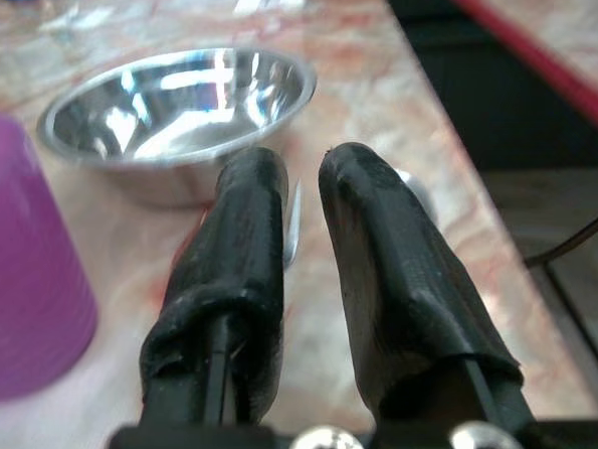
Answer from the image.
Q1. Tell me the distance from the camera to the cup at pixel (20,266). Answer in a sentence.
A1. The cup at pixel (20,266) appears at a camera distance of 5 inches.

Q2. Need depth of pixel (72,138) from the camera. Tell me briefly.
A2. Measured from the camera, pixel (72,138) is 8 inches away.

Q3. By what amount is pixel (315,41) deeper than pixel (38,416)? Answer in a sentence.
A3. Along the optical axis, pixel (315,41) lies beyond pixel (38,416) by 11 inches.

